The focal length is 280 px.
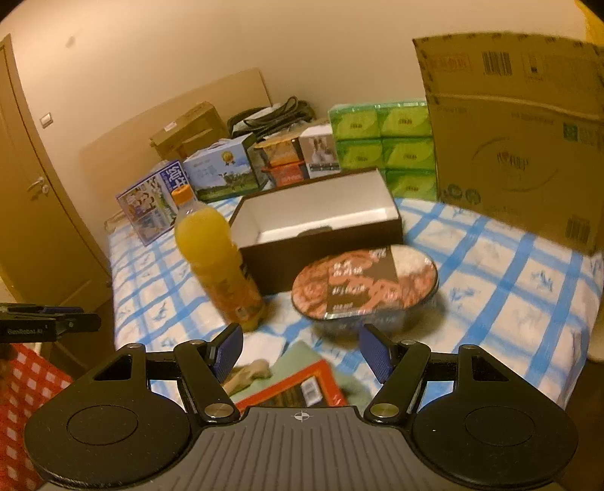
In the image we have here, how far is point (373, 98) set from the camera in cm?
118.7

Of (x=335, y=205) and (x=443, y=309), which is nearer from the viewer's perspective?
(x=443, y=309)

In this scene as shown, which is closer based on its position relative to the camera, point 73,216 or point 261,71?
point 73,216

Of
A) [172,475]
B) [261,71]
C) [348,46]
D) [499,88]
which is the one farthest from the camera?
[261,71]

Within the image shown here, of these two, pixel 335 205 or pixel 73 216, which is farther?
pixel 73 216

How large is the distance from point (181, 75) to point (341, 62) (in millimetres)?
1054

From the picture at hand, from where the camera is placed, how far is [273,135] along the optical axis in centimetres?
141.7

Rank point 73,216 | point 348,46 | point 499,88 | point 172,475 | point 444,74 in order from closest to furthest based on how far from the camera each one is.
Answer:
point 172,475 → point 499,88 → point 444,74 → point 348,46 → point 73,216

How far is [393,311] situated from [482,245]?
289mm

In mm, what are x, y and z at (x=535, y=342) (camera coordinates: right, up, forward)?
(342, -118, 293)

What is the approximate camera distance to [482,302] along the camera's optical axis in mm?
386

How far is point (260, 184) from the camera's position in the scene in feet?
3.342

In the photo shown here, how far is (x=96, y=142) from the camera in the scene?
1.289 m

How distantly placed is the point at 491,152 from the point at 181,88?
5.973ft

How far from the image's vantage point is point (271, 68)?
1607mm

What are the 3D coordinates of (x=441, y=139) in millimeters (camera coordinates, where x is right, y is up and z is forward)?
(308, 267, 523)

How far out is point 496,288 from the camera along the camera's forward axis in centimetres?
39.4

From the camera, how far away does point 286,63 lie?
145.9 centimetres

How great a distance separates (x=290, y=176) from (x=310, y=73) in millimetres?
919

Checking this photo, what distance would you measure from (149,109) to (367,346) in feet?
6.232

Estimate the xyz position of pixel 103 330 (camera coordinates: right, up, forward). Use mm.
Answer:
(-1268, -441, 1449)

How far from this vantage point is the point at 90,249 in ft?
5.004

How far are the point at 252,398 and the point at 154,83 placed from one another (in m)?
1.894
